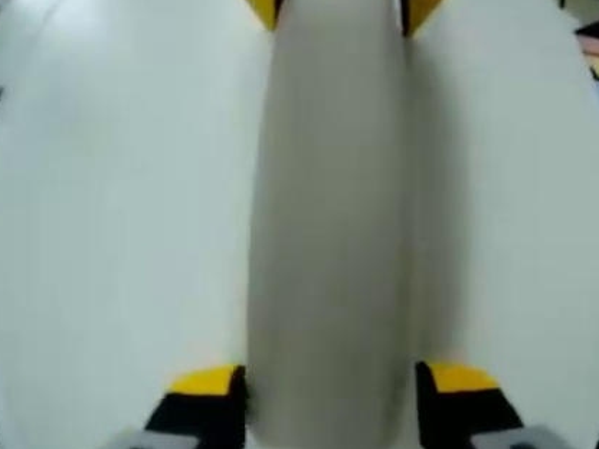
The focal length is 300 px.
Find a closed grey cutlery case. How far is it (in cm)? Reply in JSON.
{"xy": [329, 202], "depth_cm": 9.3}
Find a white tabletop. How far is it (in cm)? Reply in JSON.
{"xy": [95, 209], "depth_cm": 12.7}
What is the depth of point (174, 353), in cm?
11.8
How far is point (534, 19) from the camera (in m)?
0.144
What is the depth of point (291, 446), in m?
0.085
